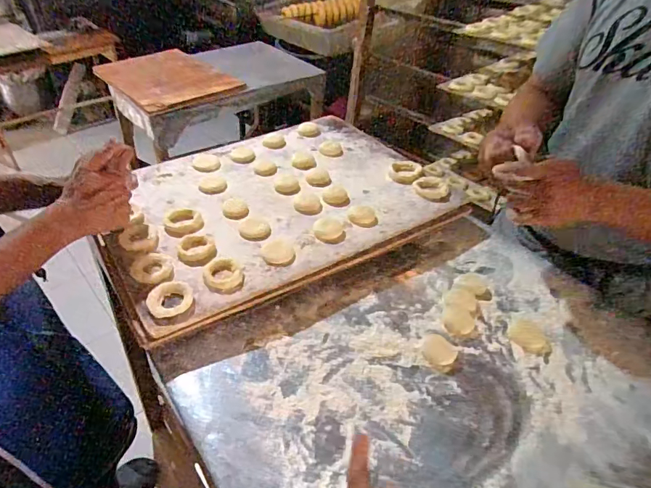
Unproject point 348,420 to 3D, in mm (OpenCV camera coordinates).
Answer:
(25, 209, 524)

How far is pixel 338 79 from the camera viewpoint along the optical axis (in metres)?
1.89

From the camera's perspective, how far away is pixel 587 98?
2.425 feet

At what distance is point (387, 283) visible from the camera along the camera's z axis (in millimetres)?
699

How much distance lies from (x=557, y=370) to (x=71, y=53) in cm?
273.9

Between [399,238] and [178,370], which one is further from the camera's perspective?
[399,238]

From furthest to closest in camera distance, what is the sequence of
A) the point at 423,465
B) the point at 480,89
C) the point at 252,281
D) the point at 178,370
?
the point at 480,89 > the point at 252,281 > the point at 178,370 > the point at 423,465

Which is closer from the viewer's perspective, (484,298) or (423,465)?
(423,465)

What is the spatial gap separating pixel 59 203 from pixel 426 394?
0.53 meters

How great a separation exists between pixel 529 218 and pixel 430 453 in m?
0.35

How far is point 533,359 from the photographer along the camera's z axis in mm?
613

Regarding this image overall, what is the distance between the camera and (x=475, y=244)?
78.2 centimetres

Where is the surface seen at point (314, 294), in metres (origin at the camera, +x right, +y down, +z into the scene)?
(-0.019, 0.077, 0.667)

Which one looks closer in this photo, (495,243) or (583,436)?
(583,436)

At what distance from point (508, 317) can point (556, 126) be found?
343mm

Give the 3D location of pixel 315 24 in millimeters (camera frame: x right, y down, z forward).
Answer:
(-57, -1024, 2083)

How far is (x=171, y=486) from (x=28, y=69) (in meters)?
2.30

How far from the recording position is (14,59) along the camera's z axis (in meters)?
2.17

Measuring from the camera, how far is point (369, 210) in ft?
2.43

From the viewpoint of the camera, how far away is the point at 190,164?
2.746 ft

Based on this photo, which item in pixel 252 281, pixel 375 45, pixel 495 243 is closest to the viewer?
pixel 252 281

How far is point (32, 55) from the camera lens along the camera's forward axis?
223.0 cm

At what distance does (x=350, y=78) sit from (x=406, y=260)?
137.4 centimetres
